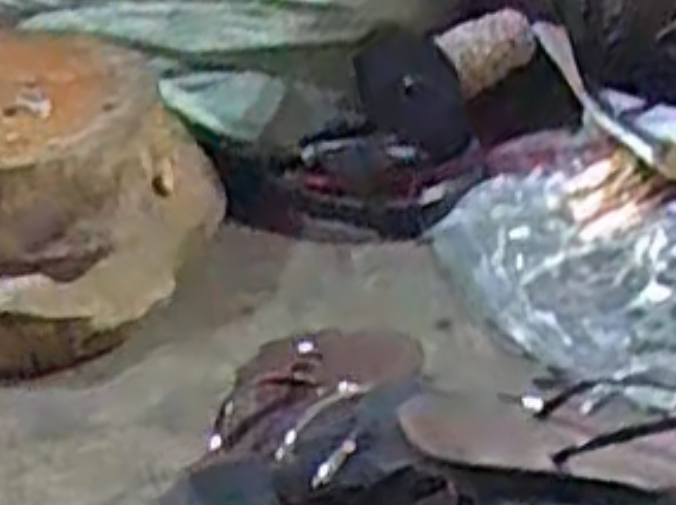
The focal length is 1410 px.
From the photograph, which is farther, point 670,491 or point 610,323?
point 610,323

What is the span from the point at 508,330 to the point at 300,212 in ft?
0.904

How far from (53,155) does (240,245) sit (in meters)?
0.278

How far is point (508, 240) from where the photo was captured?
127.0cm

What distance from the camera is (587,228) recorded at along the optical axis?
128.1 centimetres

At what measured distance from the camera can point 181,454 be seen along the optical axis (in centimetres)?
97.9

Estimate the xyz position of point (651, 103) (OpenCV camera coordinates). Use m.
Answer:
(0.309, -0.148, 1.466)

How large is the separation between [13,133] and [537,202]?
483 mm

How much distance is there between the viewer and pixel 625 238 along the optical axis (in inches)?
49.48

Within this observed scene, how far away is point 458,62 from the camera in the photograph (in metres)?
1.482

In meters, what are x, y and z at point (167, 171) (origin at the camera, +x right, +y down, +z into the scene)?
(-0.147, -0.070, 1.216)

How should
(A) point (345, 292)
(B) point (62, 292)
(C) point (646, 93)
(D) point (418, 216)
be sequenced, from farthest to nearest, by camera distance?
(C) point (646, 93) → (D) point (418, 216) → (A) point (345, 292) → (B) point (62, 292)

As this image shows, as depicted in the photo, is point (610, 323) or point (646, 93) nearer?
point (610, 323)

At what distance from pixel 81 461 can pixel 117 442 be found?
0.096ft

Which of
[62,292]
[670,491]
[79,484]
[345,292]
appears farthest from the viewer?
[345,292]

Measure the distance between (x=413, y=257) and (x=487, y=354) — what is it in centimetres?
17.2

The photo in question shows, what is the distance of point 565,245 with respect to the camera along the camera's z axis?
4.116ft

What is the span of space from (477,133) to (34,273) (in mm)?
526

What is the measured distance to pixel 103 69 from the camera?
1276 millimetres

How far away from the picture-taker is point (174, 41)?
4.572ft

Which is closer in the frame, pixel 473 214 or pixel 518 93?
pixel 473 214

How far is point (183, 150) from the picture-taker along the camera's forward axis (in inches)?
49.96

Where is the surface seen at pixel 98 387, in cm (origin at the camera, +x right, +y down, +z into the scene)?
(-18.8, 10.6, 109.9)
